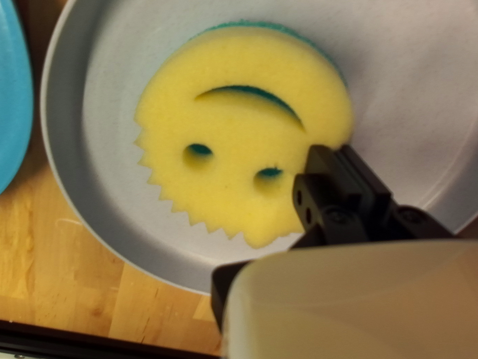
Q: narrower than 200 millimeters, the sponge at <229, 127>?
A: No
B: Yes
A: B: Yes
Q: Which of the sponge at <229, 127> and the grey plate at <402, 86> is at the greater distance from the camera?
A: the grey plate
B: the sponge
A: A: the grey plate
